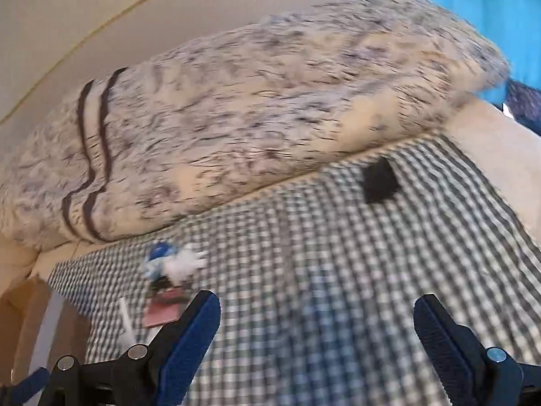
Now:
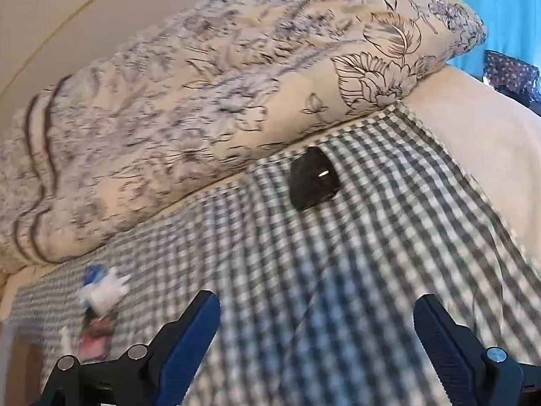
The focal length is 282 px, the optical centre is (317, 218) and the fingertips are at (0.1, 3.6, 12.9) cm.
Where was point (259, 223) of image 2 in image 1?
[339, 211]
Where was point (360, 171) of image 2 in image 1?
[414, 179]
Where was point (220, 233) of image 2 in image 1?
[303, 217]
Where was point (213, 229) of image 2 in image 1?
[296, 214]
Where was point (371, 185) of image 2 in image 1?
[422, 190]
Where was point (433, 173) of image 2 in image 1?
[469, 185]
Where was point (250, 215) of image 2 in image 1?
[330, 205]
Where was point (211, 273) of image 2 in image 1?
[298, 248]
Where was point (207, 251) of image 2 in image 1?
[293, 231]
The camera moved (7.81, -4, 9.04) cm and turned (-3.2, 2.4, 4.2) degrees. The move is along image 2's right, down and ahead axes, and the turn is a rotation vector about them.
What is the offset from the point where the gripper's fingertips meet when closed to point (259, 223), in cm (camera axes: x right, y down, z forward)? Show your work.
Match in image 1: (339, 211)
Lens distortion: small
With the camera's turn undone = (339, 211) rotated by (3.2, -2.4, -4.2) degrees = (326, 194)
Parallax in x = 326 - 259 = 67 px
Pixels from centre = 326 - 317 = 9 px
Depth = (focal length * move right - pixels from centre * move ahead) / parallax = (282 * 7.81 - 9 * 9.04) / 67 = (2202.42 - 81.36) / 67 = 2121.06 / 67 = 31.7 cm
Right of the camera = (x - centre x) * depth / focal length = (259 - 317) * 31.7 / 282 = -6.5 cm
Down from the camera = (y - centre y) * depth / focal length = (223 - 218) * 31.7 / 282 = 0.6 cm
From the fingertips = (right, down, depth) - fingertips = (-6.5, 0.6, 31.7) - (0.1, 3.6, 12.9) = (-6.6, -3.0, 18.8) cm
Would the fingertips close on that exact spot? no
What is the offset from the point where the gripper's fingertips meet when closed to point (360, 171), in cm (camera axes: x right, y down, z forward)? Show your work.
Match in image 1: (414, 179)
Lens distortion: too large to triangulate
Estimated depth ≈ 33.4 cm
Right of the camera = (x - centre x) * depth / focal length = (360 - 317) * 33.4 / 282 = 5.1 cm
Down from the camera = (y - centre y) * depth / focal length = (171 - 218) * 33.4 / 282 = -5.6 cm
From the fingertips = (right, down, depth) - fingertips = (5.1, -5.6, 33.4) - (0.1, 3.6, 12.9) = (5.0, -9.2, 20.5) cm
Would the fingertips close on that exact spot? no
